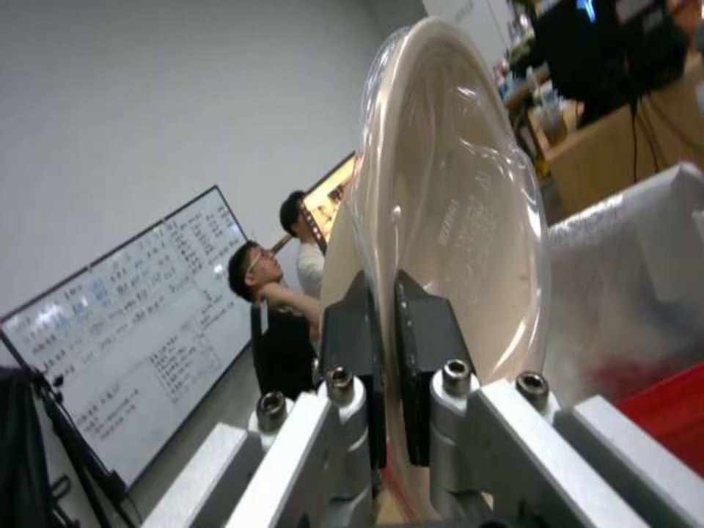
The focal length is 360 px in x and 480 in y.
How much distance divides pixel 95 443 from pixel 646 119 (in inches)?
108.22

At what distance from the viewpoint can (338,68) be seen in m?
4.492

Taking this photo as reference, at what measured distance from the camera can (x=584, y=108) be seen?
146.6 centimetres

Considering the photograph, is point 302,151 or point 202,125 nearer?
point 202,125

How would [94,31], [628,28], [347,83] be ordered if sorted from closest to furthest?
[628,28] < [94,31] < [347,83]

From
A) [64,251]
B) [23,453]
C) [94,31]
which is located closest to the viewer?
[23,453]

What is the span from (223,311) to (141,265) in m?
0.587

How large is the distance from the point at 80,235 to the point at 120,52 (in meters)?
1.151

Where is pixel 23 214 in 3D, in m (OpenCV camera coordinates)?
(-1.845, -0.221, 1.988)

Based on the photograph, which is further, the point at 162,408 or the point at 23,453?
the point at 162,408

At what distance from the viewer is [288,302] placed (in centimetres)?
175.6

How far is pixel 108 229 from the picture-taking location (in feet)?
7.416

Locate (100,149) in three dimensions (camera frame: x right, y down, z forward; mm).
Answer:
(-1669, -582, 2347)

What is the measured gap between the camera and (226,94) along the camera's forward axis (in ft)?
10.452

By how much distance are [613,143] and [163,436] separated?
253.8cm

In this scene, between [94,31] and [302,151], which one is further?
[302,151]

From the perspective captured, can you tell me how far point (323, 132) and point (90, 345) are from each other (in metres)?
2.724

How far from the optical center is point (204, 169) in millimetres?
2850

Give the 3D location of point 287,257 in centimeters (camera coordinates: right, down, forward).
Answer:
(-55.4, -5.9, 312.2)

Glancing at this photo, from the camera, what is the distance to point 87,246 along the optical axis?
2156 mm

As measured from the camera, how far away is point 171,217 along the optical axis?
252.2 centimetres

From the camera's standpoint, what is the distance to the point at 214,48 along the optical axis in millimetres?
3225

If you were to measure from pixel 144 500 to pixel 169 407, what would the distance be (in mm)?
419
